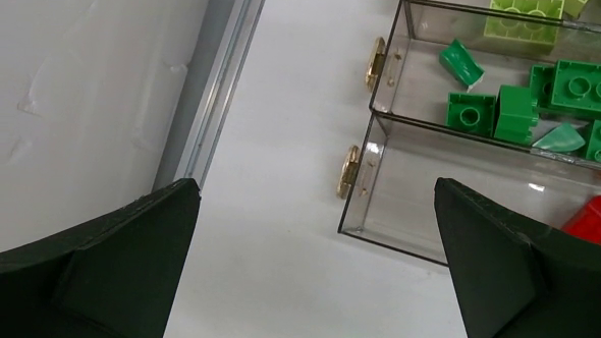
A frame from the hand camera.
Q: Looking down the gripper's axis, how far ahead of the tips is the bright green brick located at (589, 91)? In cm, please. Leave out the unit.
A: 10.5
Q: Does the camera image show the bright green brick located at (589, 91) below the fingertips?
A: no
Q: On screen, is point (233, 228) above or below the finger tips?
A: below
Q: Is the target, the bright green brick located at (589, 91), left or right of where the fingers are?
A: right
